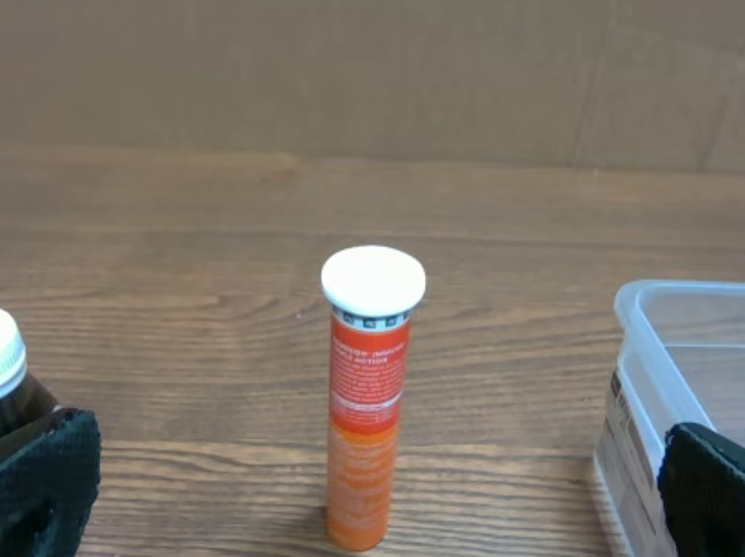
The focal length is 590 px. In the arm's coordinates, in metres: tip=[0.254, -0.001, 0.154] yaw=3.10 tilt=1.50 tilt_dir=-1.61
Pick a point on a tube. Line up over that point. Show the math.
Tube: at (367, 389)
Going straight down, the gripper lands: below the image
Offset right in the image ≈ 0.002 m
Offset up in the image ≈ 0.080 m
Image right, in the arm's axes = (cos(yaw), sin(yaw)) = (cos(3.10), sin(3.10)) = (-0.999, 0.042)
Image up, in the arm's axes = (-sin(yaw), cos(yaw)) = (-0.042, -0.999)
Move = offset right * image right + offset up * image up = 0.002 * (-0.999, 0.042) + 0.080 * (-0.042, -0.999) = (-0.005, -0.080) m
New position = tip + move = (0.254, -0.001) + (-0.005, -0.080) = (0.249, -0.081) m
Length of the move = sqrt((-0.005)^2 + (-0.080)^2) = 0.080 m
Lined up before moving (within 0.02 m)? 0.080 >= 0.02, so no
